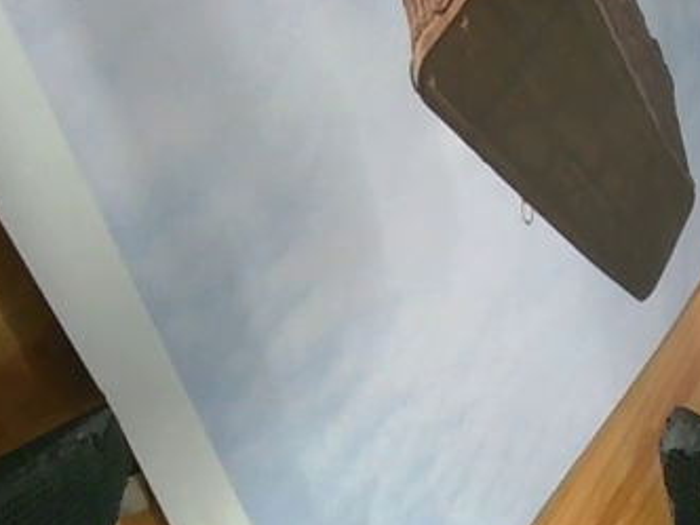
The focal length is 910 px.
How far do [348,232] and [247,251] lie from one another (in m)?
0.030

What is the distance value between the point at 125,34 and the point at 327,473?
105 mm

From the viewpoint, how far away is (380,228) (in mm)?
206

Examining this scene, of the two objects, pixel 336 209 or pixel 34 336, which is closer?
pixel 34 336

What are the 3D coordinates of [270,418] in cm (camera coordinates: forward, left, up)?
(18.6, 1.6, -3.2)

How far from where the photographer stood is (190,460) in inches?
6.72

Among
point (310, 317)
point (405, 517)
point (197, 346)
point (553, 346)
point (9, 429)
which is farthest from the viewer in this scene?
point (553, 346)

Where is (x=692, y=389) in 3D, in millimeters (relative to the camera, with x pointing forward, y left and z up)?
(411, -158, -58)

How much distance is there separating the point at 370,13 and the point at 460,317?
0.273 feet

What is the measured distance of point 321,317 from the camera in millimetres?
194

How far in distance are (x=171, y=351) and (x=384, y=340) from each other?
6.3 cm

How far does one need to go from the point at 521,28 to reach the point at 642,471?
0.212 metres

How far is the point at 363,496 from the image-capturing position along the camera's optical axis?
215 mm

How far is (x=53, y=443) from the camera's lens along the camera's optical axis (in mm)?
124

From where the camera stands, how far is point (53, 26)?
0.138m

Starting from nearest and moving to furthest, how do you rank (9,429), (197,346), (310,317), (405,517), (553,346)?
(9,429) → (197,346) → (310,317) → (405,517) → (553,346)

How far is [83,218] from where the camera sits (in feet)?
0.480

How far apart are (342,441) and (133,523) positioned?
0.182 feet

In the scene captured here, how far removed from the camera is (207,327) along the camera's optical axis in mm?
169

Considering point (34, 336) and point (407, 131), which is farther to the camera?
point (407, 131)

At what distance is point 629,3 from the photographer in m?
0.289

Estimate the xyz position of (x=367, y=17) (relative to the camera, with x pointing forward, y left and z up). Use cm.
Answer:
(19.3, -0.4, 5.1)

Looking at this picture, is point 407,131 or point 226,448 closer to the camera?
point 226,448
